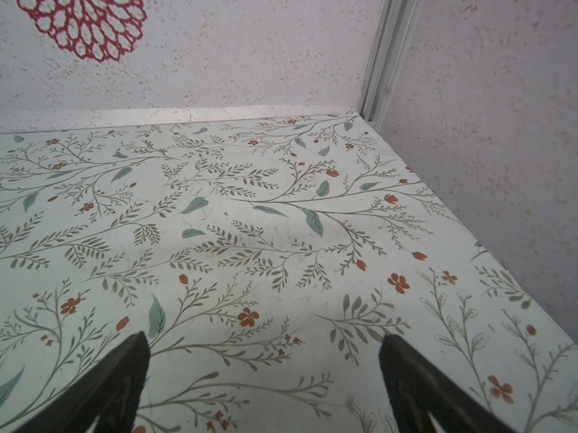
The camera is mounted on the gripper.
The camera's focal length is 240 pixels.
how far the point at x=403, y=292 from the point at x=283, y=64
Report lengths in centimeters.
about 38.3 centimeters
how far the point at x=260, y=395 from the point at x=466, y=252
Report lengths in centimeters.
about 21.6 centimeters
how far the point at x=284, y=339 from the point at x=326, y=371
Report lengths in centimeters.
about 3.2 centimeters
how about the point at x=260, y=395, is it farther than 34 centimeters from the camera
no
